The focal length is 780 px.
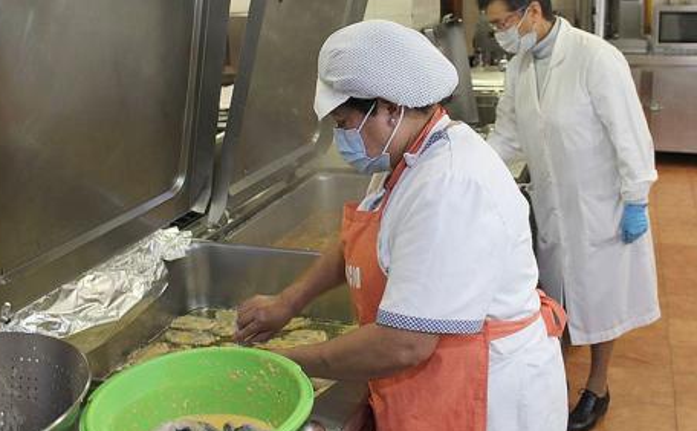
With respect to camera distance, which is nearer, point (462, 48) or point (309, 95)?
point (309, 95)

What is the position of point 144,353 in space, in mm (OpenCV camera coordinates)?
(-446, 302, 1722)

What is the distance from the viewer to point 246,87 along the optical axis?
1.90m

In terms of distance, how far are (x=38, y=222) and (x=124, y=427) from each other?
0.52 meters

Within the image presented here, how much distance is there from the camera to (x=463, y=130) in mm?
1267

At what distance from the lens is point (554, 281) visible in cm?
249

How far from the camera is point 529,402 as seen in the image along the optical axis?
53.5 inches

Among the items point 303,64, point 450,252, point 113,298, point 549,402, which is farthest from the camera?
point 303,64

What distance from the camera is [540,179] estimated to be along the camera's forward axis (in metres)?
2.41

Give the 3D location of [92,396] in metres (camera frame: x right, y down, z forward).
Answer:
(-0.36, 0.25, 1.10)

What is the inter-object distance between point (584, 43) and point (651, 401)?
129 centimetres

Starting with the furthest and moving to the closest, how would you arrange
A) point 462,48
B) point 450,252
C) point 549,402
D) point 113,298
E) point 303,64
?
point 462,48 → point 303,64 → point 113,298 → point 549,402 → point 450,252

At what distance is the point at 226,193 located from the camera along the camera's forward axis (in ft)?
6.88

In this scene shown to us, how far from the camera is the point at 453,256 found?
1136 mm

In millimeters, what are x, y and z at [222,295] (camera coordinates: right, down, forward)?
(-318, 202, 1977)

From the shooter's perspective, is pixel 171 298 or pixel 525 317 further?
pixel 171 298

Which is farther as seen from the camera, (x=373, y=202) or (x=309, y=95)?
(x=309, y=95)

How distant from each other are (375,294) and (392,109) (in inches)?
12.6

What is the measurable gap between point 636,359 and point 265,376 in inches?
87.1

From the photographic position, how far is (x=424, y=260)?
1.14 meters

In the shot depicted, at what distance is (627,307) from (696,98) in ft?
11.1

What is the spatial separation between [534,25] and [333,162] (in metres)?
0.82

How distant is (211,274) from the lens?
6.47 ft
